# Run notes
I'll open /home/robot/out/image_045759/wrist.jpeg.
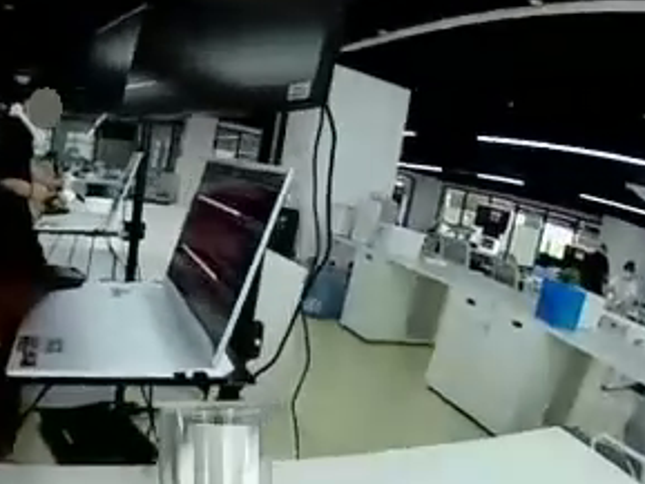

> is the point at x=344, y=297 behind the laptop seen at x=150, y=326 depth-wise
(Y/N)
Y
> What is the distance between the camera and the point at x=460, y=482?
622 mm
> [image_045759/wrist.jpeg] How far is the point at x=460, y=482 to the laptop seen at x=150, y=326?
512 mm
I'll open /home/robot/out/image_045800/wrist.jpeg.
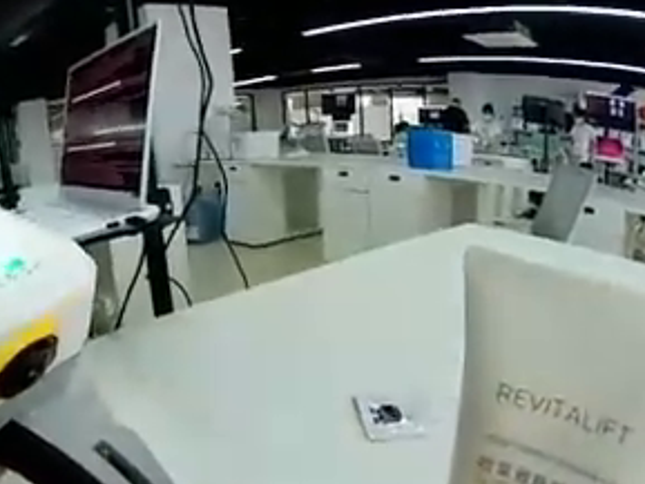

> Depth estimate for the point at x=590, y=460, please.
78 mm
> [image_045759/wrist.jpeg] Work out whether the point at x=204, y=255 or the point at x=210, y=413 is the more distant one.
the point at x=204, y=255
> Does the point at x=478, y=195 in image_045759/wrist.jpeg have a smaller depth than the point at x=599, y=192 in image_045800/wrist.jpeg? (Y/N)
N
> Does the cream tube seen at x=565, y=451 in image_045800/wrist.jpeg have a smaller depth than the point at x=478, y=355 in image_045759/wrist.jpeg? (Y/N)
Y
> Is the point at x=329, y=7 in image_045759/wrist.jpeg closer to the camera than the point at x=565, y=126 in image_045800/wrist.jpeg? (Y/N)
Y
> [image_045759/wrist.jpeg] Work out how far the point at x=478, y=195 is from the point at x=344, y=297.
2383 mm
